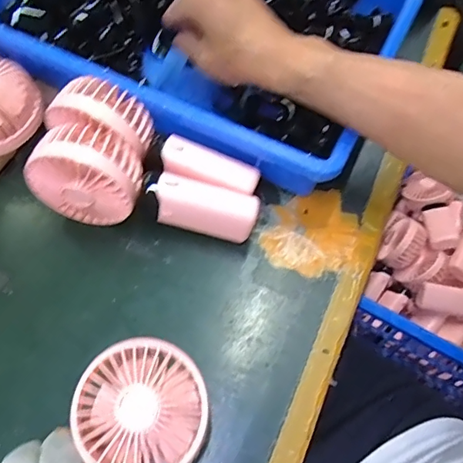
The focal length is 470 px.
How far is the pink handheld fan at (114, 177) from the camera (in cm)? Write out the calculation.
Edge pixels: (33, 149), (242, 243)
Physical size: about 18.9 cm
Size in the image = sqrt((242 - 33)^2 + (243 - 149)^2) = 229 px
Distance from the camera = focal length * physical size / size in the image = 470 * 18.9 / 229 = 38.8 cm
